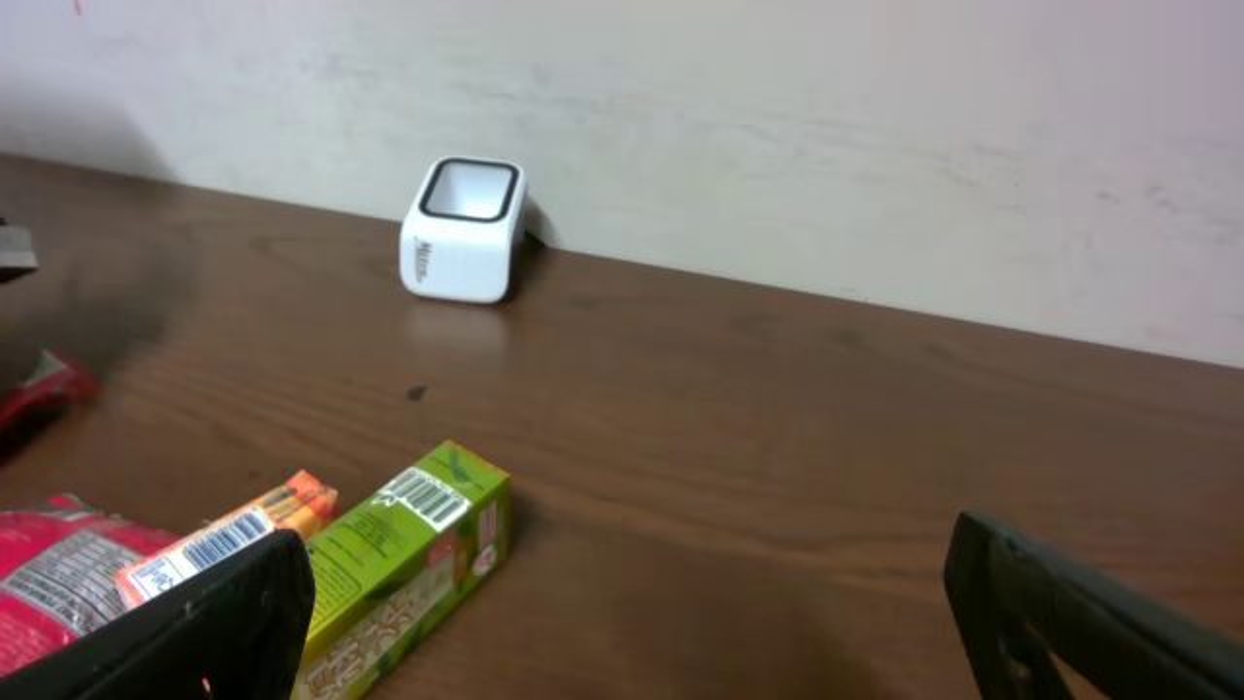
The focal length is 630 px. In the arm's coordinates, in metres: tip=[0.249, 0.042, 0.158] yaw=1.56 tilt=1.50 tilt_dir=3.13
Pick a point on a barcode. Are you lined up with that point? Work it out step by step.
Barcode: pixel (201, 547)
Going straight down, the gripper lands: below the picture
Offset right in the picture ≈ -0.139 m
Offset up in the picture ≈ 0.091 m
Picture right, in the arm's axes = (cos(yaw), sin(yaw)) = (cos(1.56), sin(1.56)) = (0.011, 1.000)
Picture up, in the arm's axes = (-sin(yaw), cos(yaw)) = (-1.000, 0.011)
Move = offset right × picture right + offset up × picture up = -0.139 × (0.011, 1.000) + 0.091 × (-1.000, 0.011) = (-0.093, -0.138) m
Goal = tip + move = (0.249, 0.042) + (-0.093, -0.138) = (0.156, -0.096) m
Length of the move = √((-0.093)² + (-0.138)²) = 0.166 m
Lined up (within 0.02 m)? 0.166 ≥ 0.02, so no
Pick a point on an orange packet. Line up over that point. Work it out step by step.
Orange packet: pixel (296, 506)
Going straight down, the gripper lands: below the picture
Offset right in the picture ≈ -0.116 m
Offset up in the picture ≈ 0.114 m
Picture right, in the arm's axes = (cos(yaw), sin(yaw)) = (cos(1.56), sin(1.56)) = (0.011, 1.000)
Picture up, in the arm's axes = (-sin(yaw), cos(yaw)) = (-1.000, 0.011)
Move = offset right × picture right + offset up × picture up = -0.116 × (0.011, 1.000) + 0.114 × (-1.000, 0.011) = (-0.115, -0.115) m
Goal = tip + move = (0.249, 0.042) + (-0.115, -0.115) = (0.134, -0.073) m
Length of the move = √((-0.115)² + (-0.115)²) = 0.163 m
Lined up before moving (within 0.02 m)? 0.163 ≥ 0.02, so no
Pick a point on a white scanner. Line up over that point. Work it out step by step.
White scanner: pixel (463, 220)
Going straight down, the gripper lands: below the picture
Offset right in the picture ≈ -0.115 m
Offset up in the picture ≈ 0.404 m
Picture right, in the arm's axes = (cos(yaw), sin(yaw)) = (cos(1.56), sin(1.56)) = (0.011, 1.000)
Picture up, in the arm's axes = (-sin(yaw), cos(yaw)) = (-1.000, 0.011)
Move = offset right × picture right + offset up × picture up = -0.115 × (0.011, 1.000) + 0.404 × (-1.000, 0.011) = (-0.405, -0.111) m
Goal = tip + move = (0.249, 0.042) + (-0.405, -0.111) = (-0.156, -0.069) m
Length of the move = √((-0.405)² + (-0.111)²) = 0.420 m
Lined up before moving (within 0.02 m)? 0.420 ≥ 0.02, so no
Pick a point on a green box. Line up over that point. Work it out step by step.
Green box: pixel (409, 553)
Going straight down, the gripper lands: below the picture
Offset right in the picture ≈ -0.066 m
Offset up in the picture ≈ 0.091 m
Picture right, in the arm's axes = (cos(yaw), sin(yaw)) = (cos(1.56), sin(1.56)) = (0.011, 1.000)
Picture up, in the arm's axes = (-sin(yaw), cos(yaw)) = (-1.000, 0.011)
Move = offset right × picture right + offset up × picture up = -0.066 × (0.011, 1.000) + 0.091 × (-1.000, 0.011) = (-0.092, -0.065) m
Goal = tip + move = (0.249, 0.042) + (-0.092, -0.065) = (0.157, -0.023) m
Length of the move = √((-0.092)² + (-0.065)²) = 0.113 m
Lined up before moving (within 0.02 m)? 0.113 ≥ 0.02, so no
